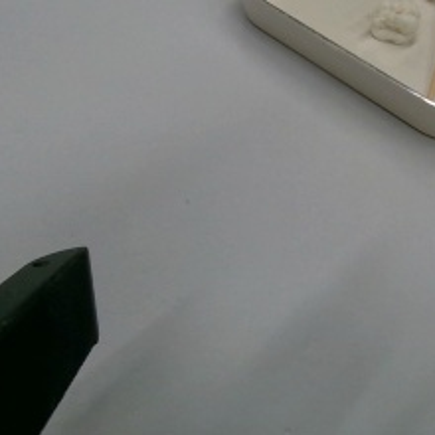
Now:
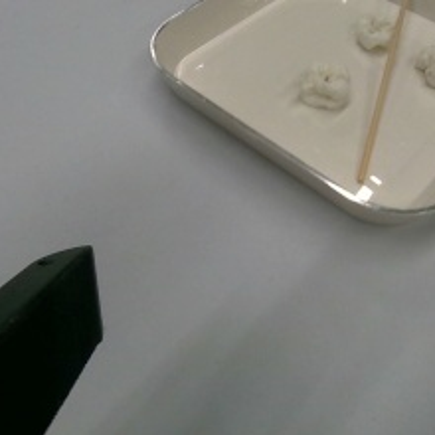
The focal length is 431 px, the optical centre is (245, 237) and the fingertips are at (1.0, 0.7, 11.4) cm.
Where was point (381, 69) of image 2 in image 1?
out of view
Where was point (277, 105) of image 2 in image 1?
[349, 36]
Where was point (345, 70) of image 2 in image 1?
[415, 8]
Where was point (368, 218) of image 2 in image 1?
out of view
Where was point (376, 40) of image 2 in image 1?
out of view
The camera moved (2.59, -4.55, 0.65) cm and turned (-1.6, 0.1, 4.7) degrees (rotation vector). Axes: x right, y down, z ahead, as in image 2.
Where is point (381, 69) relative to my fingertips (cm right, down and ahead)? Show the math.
Same point in image 1: out of view, so can't triangulate
Depth by eye: about 21.1 cm
Right of the camera = (x - centre x) * depth / focal length = (381 - 245) * 21.1 / 431 = 6.7 cm
Down from the camera = (y - centre y) * depth / focal length = (69 - 237) * 21.1 / 431 = -8.2 cm
Offset = (right, down, depth) - fingertips = (6.7, -8.2, 21.1) - (1.0, 0.7, 11.4) = (5.7, -8.9, 9.7) cm
If I closed now, would that point be between the fingertips? no
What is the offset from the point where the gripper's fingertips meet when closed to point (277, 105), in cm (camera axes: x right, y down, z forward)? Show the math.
Same point in image 1: (349, 36)
Lens distortion: small
Corrected for the turn = (349, 36) rotated by (1.6, -0.1, -4.7) degrees = (332, 13)
Shift in y = 13 - 105 = -92 px
Pixels from centre = 13 - 237 = -224 px
Depth = (focal length * move down - pixels from centre * move ahead) / shift = (431 * (-4.55) - (-224) * 0.65) / (-92) = (-1961.05 - (-145.6)) / (-92) = -1815.45 / (-92) = 19.7 cm
Right of the camera = (x - centre x) * depth / focal length = (277 - 245) * 19.7 / 431 = 1.5 cm
Down from the camera = (y - centre y) * depth / focal length = (105 - 237) * 19.7 / 431 = -6.0 cm
Offset = (right, down, depth) - fingertips = (1.5, -6.0, 19.7) - (1.0, 0.7, 11.4) = (0.5, -6.7, 8.3) cm
If I closed now, would that point be between the fingertips? no
